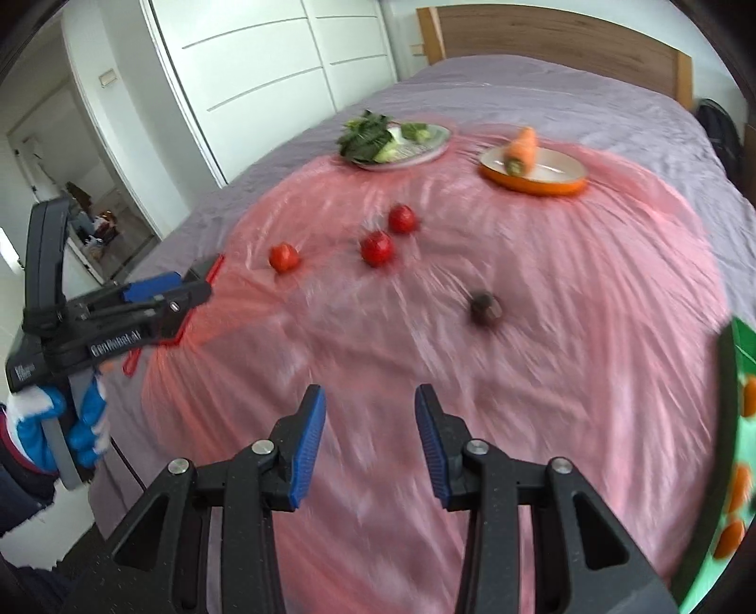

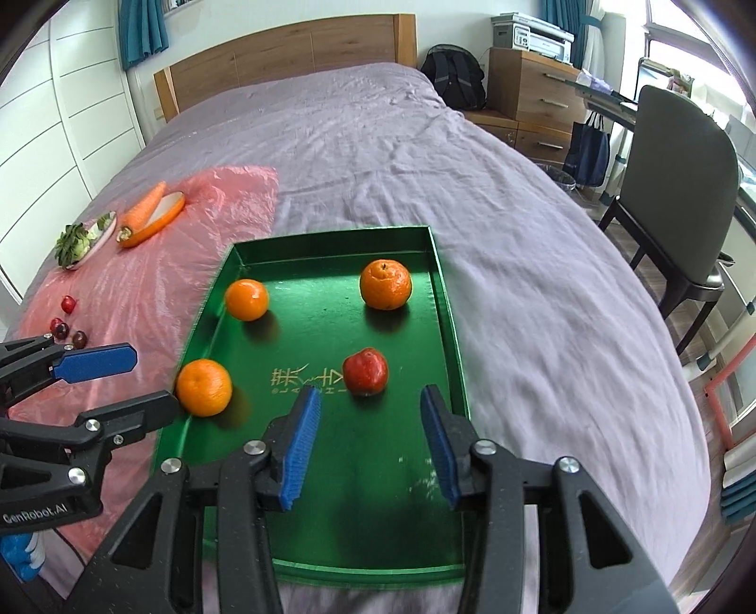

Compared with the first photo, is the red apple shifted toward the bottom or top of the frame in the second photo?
bottom

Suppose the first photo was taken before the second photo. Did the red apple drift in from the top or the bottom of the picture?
the top

